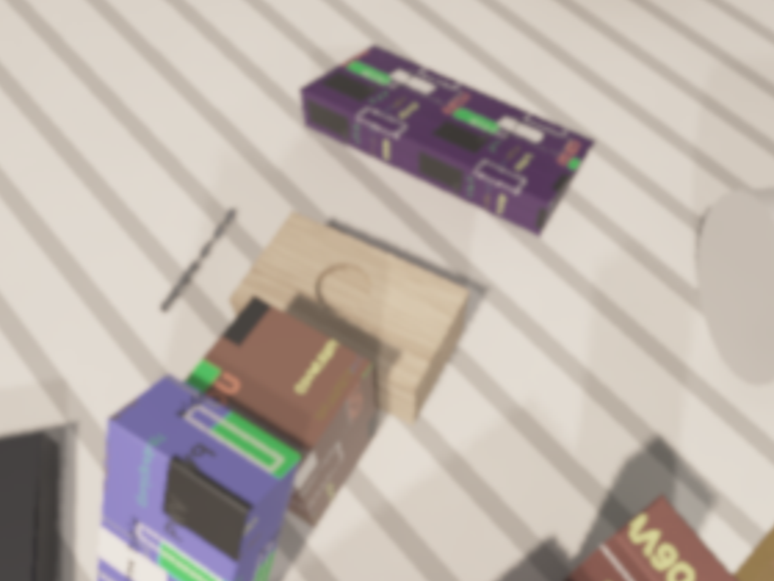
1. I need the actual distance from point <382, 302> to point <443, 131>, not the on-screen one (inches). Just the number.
3.6
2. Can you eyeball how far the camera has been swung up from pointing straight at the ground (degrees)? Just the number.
29
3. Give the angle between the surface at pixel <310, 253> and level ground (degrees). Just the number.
0
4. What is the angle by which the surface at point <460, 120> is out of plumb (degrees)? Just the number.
68
